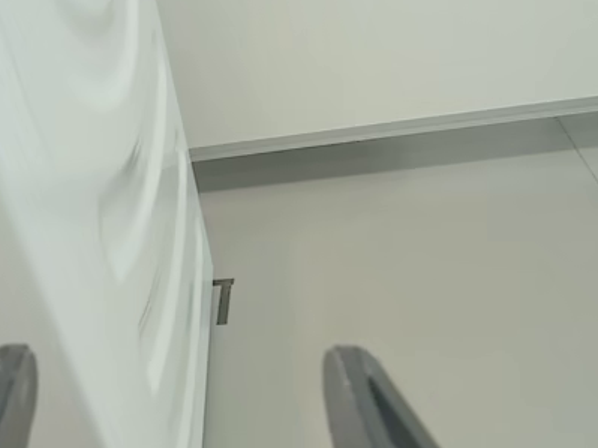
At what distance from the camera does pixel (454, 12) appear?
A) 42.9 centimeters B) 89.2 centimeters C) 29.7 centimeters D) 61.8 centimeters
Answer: B
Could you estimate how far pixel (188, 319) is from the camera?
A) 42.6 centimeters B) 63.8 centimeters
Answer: B
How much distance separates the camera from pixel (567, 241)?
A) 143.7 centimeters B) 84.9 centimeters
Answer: B
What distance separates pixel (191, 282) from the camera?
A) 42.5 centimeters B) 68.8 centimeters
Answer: B
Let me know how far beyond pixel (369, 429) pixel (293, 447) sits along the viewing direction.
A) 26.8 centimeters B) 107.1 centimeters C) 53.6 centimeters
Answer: C
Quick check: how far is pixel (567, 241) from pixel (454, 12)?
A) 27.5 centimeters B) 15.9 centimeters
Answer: A
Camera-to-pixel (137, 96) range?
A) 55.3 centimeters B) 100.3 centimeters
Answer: A
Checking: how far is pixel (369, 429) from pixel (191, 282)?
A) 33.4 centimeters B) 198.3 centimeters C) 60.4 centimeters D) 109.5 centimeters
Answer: C
